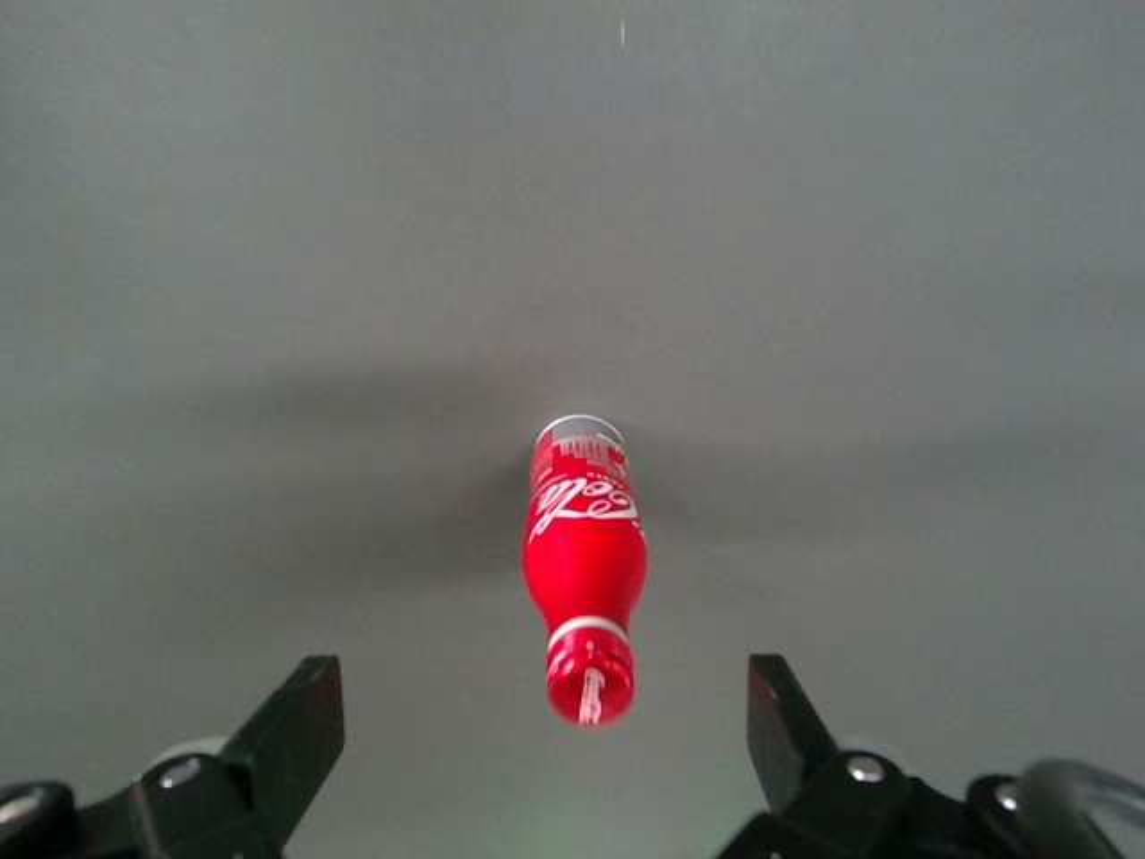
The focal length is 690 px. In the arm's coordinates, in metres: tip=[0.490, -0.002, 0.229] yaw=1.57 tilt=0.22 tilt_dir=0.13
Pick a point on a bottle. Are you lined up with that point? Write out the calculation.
Bottle: at (582, 553)
Where the gripper would land: (549, 387)
Gap right in the picture ≈ 0.012 m
Gap up in the picture ≈ -0.019 m
Picture right, in the arm's axes = (cos(yaw), sin(yaw)) = (cos(1.57), sin(1.57)) = (0.001, 1.000)
Picture up, in the arm's axes = (-sin(yaw), cos(yaw)) = (-1.000, 0.001)
Move = gap right × picture right + gap up × picture up = 0.012 × (0.001, 1.000) + (-0.019) × (-1.000, 0.001) = (0.019, 0.012) m
Target = tip + move = (0.490, -0.002) + (0.019, 0.012) = (0.509, 0.010) m
Distance to move = √(0.019² + 0.012²) = 0.022 m
Lined up (within 0.02 m)? 0.022 ≥ 0.02, so no
